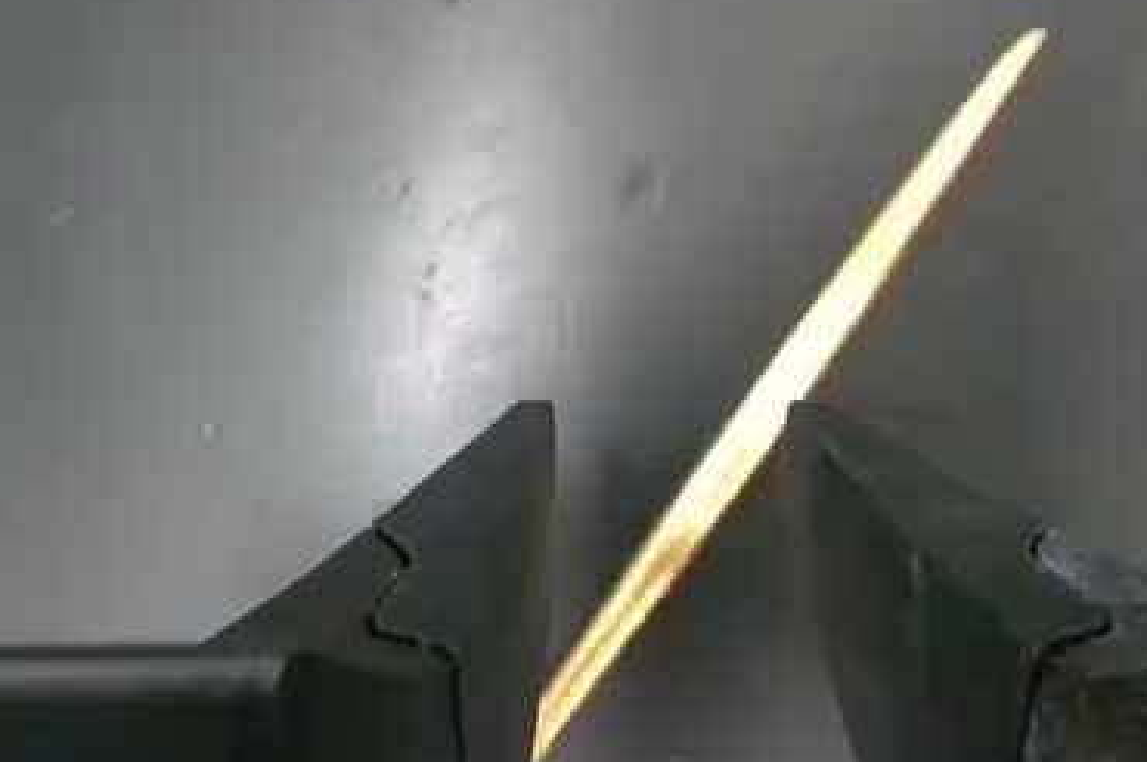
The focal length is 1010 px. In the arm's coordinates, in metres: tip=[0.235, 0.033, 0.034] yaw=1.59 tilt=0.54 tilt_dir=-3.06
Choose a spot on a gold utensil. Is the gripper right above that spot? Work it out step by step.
Gold utensil: pixel (801, 376)
Spot straight below the gripper: (659, 452)
Error right in the image ≈ 0.021 m
Error up in the image ≈ 0.012 m
Image right, in the arm's axes = (cos(yaw), sin(yaw)) = (cos(1.59), sin(1.59)) = (-0.019, 1.000)
Image up, in the arm's axes = (-sin(yaw), cos(yaw)) = (-1.000, -0.019)
Move = error right × image right + error up × image up = 0.021 × (-0.019, 1.000) + 0.012 × (-1.000, -0.019) = (-0.012, 0.021) m
Target = tip + move = (0.235, 0.033) + (-0.012, 0.021) = (0.223, 0.054) m
Distance to move = √((-0.012)² + 0.021²) = 0.024 m
Lined up (within 0.02 m)? 0.024 ≥ 0.02, so no
